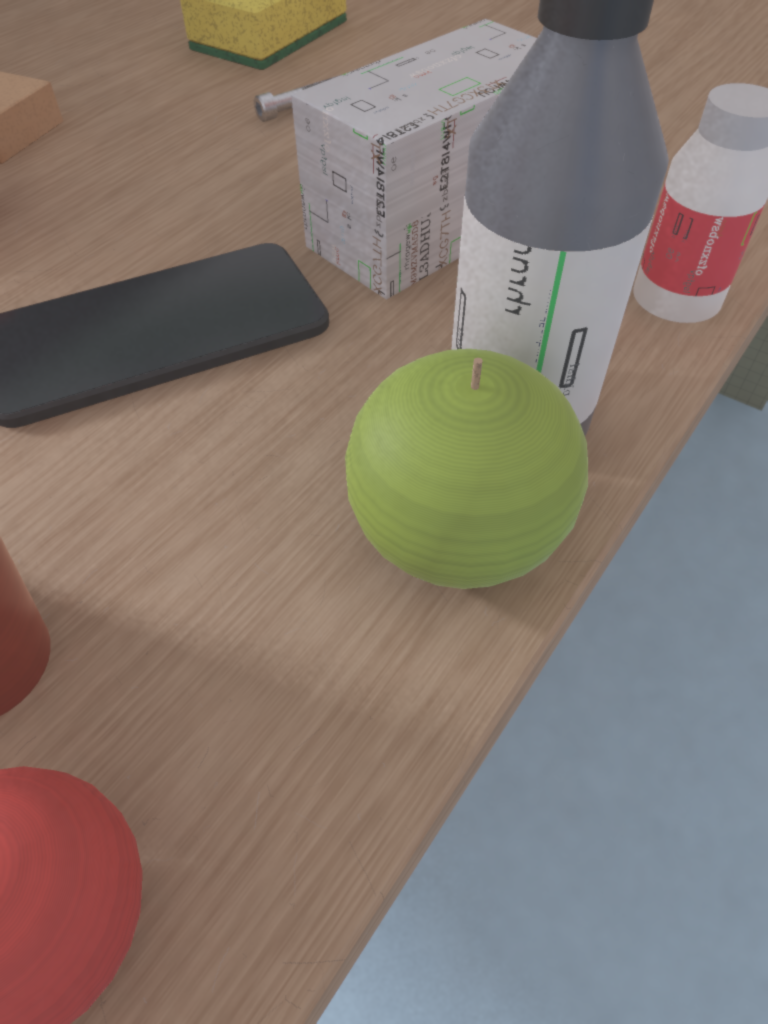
The box at pixel [398, 153] has a depth from the camera of 0.317 m.
Between the spot at [280, 302] and the bottle at pixel [562, 198], the one that lies farther from the camera is the spot at [280, 302].
In this photo, of the spot at [279, 487] and the spot at [208, 323], the more distant one is the spot at [208, 323].
The spot at [542, 47] lies at roughly 0.208 m from the camera.
